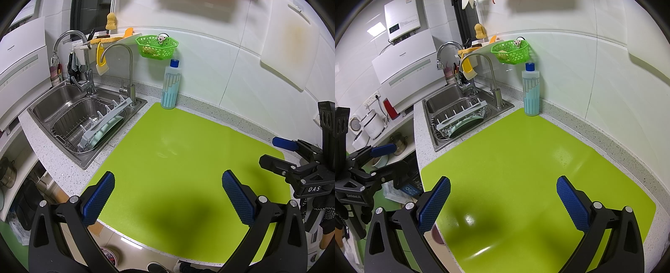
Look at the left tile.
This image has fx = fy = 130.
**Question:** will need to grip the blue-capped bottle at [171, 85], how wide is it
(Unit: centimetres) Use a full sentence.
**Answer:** Side to side, the width of the blue-capped bottle at [171, 85] is about 6 cm.

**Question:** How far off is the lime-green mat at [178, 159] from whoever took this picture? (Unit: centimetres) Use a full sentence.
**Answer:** The image puts the lime-green mat at [178, 159] at a depth of 38 cm.

